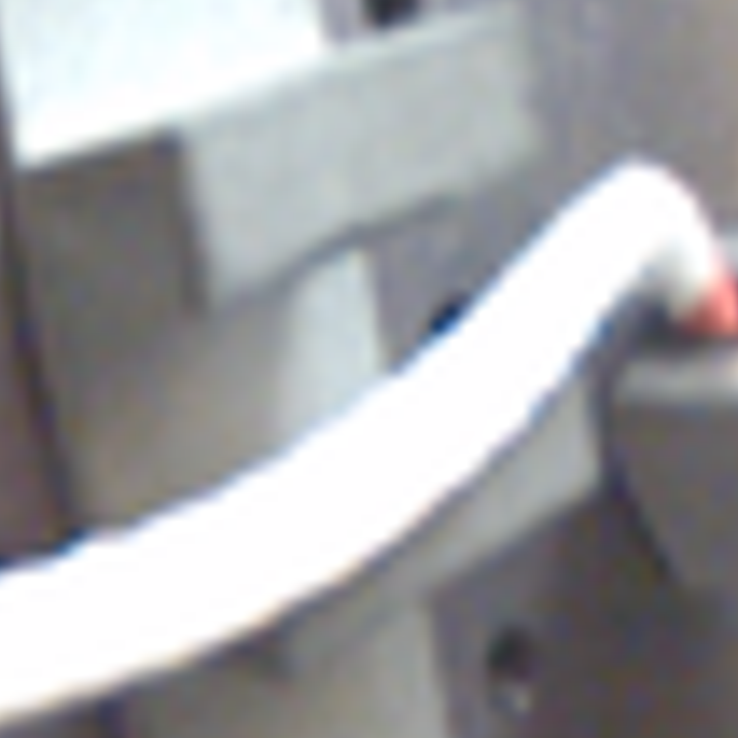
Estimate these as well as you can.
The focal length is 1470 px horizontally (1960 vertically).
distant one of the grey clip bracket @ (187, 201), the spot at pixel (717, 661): spot at pixel (717, 661)
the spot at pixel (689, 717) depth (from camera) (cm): 15
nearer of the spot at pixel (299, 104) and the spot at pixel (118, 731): spot at pixel (299, 104)
